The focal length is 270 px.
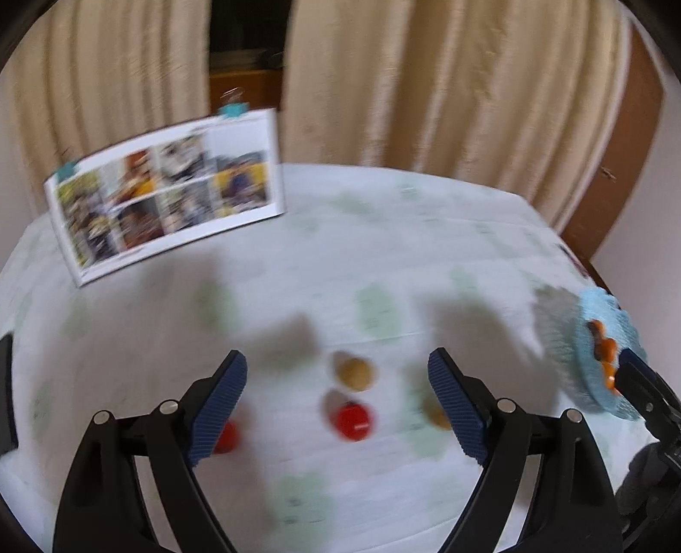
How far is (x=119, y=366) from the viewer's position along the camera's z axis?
165 mm

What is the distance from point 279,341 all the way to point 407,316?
0.409 feet

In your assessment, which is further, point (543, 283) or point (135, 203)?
point (543, 283)

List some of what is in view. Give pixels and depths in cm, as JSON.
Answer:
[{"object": "tan fruit", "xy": [354, 372], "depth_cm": 18.6}, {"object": "red tomato", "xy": [352, 421], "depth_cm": 15.9}, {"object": "tablecloth", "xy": [383, 263], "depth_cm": 30.0}]

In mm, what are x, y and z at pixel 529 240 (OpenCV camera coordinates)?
(356, -68, 404)

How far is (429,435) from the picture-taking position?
0.173m

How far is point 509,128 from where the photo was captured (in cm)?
62.1

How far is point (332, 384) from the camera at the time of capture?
0.644 ft

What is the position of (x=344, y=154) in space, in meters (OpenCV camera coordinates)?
(0.010, -0.294, 0.593)

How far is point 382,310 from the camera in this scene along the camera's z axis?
255 mm

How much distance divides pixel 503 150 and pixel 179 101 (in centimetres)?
91.2

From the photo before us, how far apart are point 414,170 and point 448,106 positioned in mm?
228

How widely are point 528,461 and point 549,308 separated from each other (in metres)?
0.225

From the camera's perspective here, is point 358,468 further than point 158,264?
No

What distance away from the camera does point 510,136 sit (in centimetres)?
63.3

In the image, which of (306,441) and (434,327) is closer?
(306,441)

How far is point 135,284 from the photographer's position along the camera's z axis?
0.228 m

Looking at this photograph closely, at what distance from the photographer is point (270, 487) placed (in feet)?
0.435
